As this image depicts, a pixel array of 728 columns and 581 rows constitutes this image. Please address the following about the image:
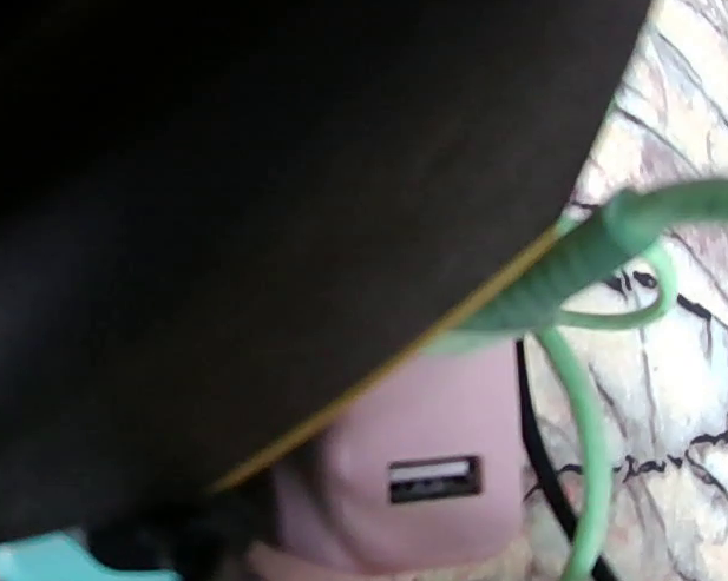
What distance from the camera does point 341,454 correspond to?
77 mm

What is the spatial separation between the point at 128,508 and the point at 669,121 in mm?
226

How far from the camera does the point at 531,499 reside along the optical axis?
18.6cm

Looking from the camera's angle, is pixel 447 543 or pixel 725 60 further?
pixel 725 60

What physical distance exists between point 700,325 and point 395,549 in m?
0.17

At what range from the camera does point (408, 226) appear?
38mm

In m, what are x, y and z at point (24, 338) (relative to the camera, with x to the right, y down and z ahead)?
(-0.013, 0.002, 0.029)

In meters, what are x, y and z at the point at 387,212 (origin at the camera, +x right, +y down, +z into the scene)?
(0.001, -0.003, 0.036)

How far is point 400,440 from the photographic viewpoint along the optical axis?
7.8 cm

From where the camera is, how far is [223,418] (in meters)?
0.04

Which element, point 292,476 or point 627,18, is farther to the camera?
point 292,476

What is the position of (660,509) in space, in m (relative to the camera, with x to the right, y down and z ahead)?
(0.085, 0.062, 0.203)

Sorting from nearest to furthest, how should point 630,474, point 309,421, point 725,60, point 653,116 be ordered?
1. point 309,421
2. point 630,474
3. point 653,116
4. point 725,60

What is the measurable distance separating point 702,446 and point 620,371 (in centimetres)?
4.2

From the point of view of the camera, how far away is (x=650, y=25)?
0.24 meters

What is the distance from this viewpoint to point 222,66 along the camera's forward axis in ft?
0.09

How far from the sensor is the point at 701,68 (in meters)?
0.25

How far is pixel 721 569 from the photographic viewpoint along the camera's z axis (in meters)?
0.21

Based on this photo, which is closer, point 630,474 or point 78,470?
point 78,470

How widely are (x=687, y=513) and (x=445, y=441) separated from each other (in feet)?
0.54

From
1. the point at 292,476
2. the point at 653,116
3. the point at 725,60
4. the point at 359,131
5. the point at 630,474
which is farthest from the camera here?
the point at 725,60

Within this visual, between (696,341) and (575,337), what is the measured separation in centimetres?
5.0
